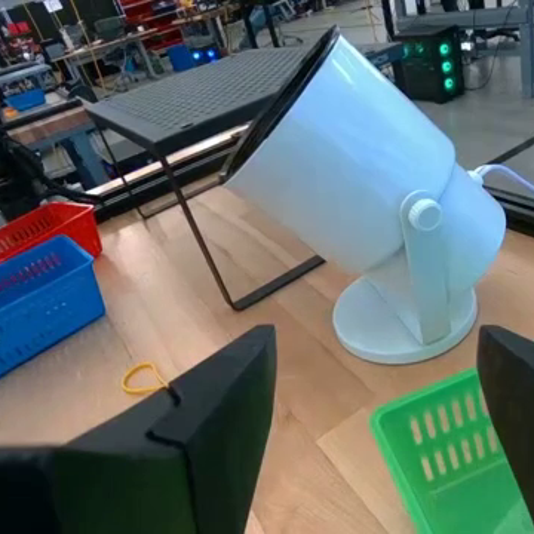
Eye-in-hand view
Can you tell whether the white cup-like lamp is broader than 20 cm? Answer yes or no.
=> no
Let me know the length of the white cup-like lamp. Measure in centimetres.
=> I'd put the white cup-like lamp at 19.5 cm.
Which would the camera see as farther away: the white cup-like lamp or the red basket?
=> It's the red basket.
